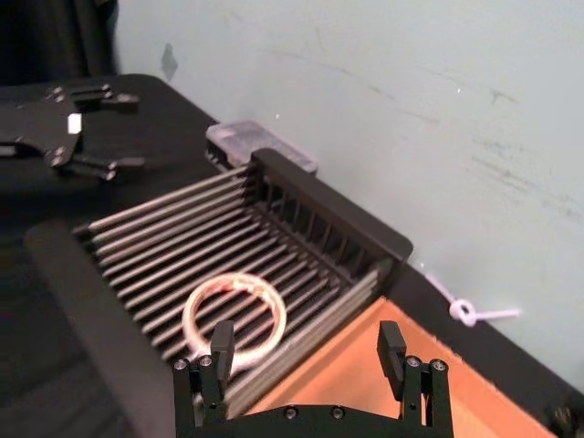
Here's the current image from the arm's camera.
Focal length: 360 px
The point at (340, 327) lies at roughly 12.4 in from the camera.
The segment joining the point at (565, 222) and the point at (564, 326) has a length of 4.1 in.
Of the point at (565, 222) and the point at (51, 47), the camera is farther from the point at (51, 47).
Comparing how far the point at (209, 386) and the point at (189, 351) are from the camera, the farther is the point at (189, 351).
